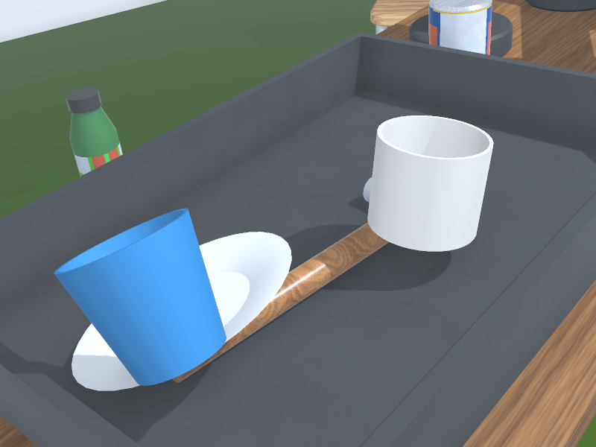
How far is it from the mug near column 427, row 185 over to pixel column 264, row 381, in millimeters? 188
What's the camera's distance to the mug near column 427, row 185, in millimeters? 559
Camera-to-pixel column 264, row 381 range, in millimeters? 536
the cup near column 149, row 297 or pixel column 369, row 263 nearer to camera cup near column 149, row 297
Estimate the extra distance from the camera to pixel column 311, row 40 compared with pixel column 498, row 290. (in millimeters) 2409
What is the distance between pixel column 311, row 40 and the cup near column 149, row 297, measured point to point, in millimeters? 2691
